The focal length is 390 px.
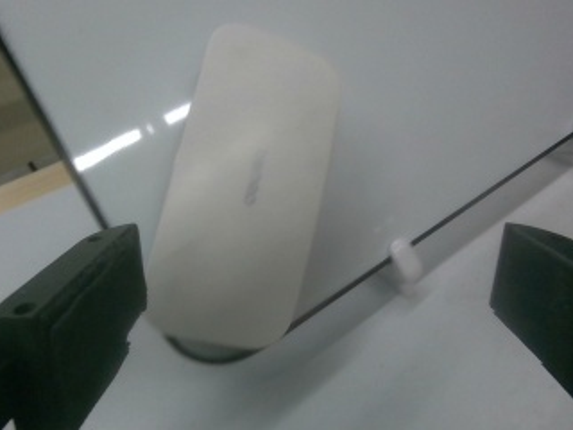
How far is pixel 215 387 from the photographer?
7.62 inches

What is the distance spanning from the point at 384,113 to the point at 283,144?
0.198ft

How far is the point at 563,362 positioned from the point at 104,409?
20.0 cm

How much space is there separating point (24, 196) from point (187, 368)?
0.298 metres

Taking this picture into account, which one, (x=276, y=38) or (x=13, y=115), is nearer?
(x=276, y=38)

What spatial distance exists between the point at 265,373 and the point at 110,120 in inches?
5.51

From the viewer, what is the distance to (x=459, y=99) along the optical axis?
0.739ft

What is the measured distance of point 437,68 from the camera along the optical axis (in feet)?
0.726

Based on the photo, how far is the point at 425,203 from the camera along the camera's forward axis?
21.4 cm

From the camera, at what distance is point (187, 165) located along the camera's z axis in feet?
0.560

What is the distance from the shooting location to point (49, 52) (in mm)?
156

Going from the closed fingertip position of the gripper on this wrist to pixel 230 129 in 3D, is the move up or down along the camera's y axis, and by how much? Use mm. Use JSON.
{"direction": "up", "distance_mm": 47}

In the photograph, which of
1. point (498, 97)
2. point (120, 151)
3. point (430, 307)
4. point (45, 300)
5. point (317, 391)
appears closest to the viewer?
point (45, 300)

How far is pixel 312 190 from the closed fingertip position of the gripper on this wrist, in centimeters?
8.0

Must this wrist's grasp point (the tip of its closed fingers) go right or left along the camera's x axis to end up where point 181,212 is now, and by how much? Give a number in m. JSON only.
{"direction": "left", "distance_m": 0.053}

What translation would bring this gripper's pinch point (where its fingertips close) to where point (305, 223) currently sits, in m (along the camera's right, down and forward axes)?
(0.002, -0.004, 0.075)

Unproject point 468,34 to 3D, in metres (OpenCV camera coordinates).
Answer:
(0.107, -0.106, 0.231)

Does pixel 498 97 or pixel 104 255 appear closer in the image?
pixel 104 255

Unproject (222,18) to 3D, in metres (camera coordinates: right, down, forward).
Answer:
(-0.030, -0.093, 0.184)

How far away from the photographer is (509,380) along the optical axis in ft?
0.590

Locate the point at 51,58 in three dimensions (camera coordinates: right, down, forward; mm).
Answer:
(-97, -64, 156)

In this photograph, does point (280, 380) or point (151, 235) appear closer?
point (151, 235)

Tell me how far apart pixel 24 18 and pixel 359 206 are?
0.554 ft

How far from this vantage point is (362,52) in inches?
8.10

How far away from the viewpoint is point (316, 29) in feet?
0.648

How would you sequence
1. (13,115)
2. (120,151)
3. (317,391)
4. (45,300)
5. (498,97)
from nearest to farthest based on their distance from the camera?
(45,300), (120,151), (317,391), (498,97), (13,115)

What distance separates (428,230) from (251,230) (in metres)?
0.100
